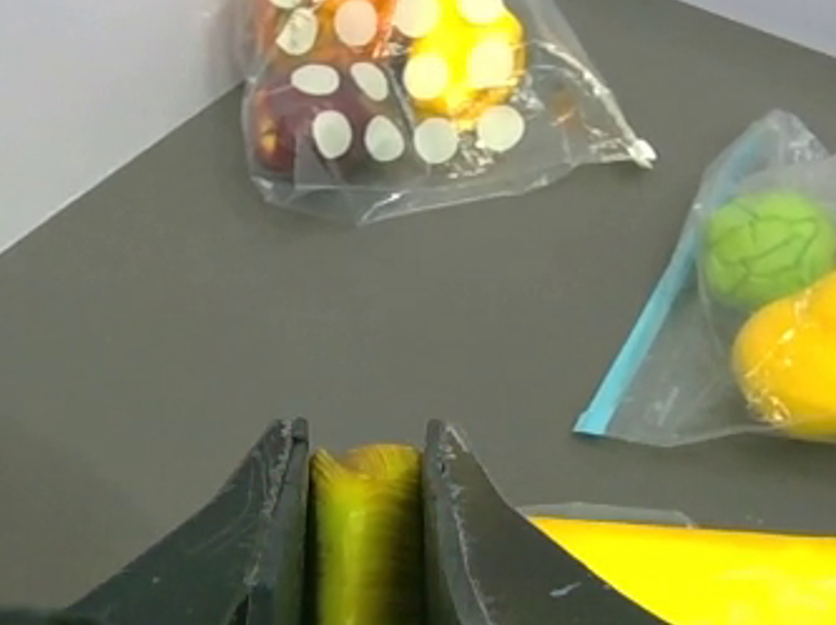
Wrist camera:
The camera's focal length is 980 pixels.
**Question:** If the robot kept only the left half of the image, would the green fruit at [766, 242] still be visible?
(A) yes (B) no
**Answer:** (B)

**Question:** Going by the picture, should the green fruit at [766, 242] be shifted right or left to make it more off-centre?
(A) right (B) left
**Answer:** (A)

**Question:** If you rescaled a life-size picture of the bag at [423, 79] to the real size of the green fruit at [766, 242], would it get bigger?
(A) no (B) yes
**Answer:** (A)

